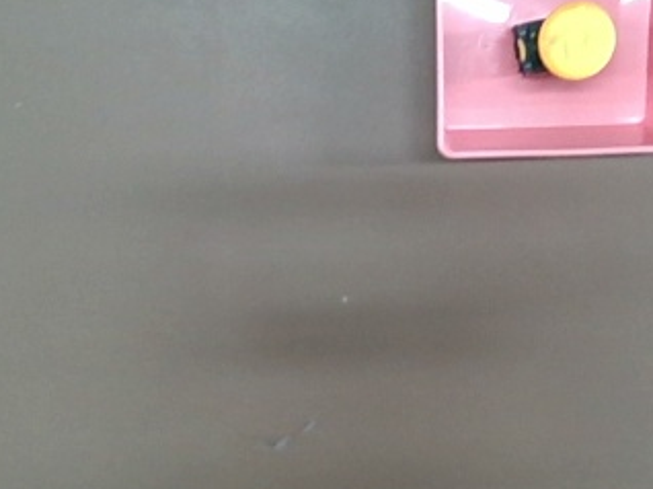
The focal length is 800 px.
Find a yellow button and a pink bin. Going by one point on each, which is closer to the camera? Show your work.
Yellow button: at (575, 38), depth ≈ 40.0 cm
Pink bin: at (645, 105), depth ≈ 48.6 cm
Comparison: 40.0 < 48.6
Closer: yellow button
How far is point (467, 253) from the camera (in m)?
0.509
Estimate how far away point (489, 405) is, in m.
0.532
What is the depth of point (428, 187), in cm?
50.0
